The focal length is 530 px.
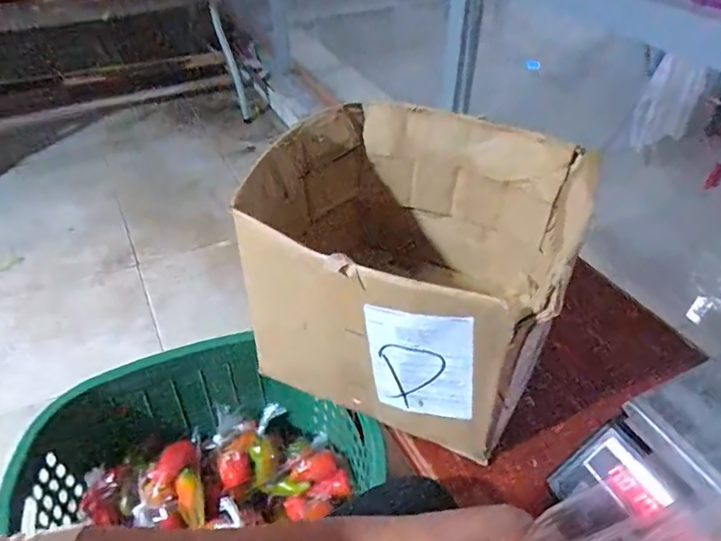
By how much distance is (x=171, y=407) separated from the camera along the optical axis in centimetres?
76.2

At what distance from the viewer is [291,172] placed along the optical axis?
2.332 ft

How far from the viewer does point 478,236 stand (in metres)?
0.846

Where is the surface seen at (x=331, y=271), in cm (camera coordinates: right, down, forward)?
(-2.6, 0.1, 48.6)

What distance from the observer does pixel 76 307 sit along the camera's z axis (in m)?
1.404

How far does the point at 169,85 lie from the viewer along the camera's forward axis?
2.324 meters

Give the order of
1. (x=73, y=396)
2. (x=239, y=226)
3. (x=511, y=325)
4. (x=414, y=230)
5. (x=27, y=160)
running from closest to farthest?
1. (x=511, y=325)
2. (x=239, y=226)
3. (x=73, y=396)
4. (x=414, y=230)
5. (x=27, y=160)

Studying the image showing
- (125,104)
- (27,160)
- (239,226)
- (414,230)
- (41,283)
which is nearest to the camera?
(239,226)

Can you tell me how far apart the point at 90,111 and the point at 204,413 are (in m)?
1.723

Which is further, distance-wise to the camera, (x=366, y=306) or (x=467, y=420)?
(x=467, y=420)

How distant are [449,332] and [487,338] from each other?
34 millimetres

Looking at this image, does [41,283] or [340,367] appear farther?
[41,283]

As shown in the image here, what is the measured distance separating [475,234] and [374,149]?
0.688 ft

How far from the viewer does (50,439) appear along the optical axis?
69.4cm

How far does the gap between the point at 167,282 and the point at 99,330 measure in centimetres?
22.0

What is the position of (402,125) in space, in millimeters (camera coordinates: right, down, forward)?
(62, -213, 788)

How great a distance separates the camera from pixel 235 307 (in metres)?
1.503

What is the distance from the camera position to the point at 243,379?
0.789m

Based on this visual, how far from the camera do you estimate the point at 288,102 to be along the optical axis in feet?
7.627

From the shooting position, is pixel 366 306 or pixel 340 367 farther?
pixel 340 367

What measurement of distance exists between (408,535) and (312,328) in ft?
1.012

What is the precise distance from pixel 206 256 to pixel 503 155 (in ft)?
3.445

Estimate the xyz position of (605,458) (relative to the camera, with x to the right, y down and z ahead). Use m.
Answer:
(0.254, 0.195, 0.553)
